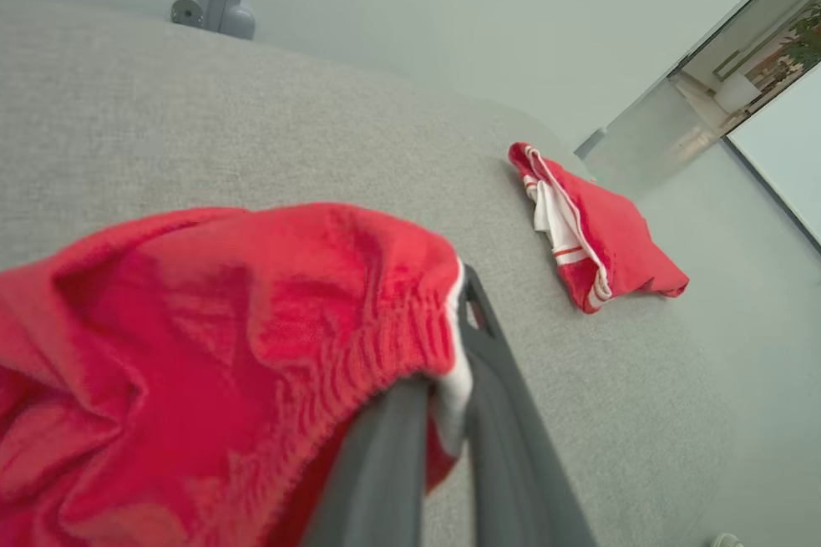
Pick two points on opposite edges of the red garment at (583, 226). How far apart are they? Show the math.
Physical size ≈ 17.1 cm
Edge pixels: (522, 143), (632, 292)
Size in the image = √((632 - 522)² + (292 - 143)²) = 185 px
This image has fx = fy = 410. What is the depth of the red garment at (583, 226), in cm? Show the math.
Depth = focal length × physical size / size in the image = 410 × 17.1 / 185 = 37.9 cm
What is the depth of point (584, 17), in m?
0.784
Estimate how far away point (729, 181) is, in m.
2.820
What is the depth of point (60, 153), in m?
0.183
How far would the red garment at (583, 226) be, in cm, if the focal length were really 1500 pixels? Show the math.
Depth = focal length × physical size / size in the image = 1500 × 17.1 / 185 = 138.6 cm
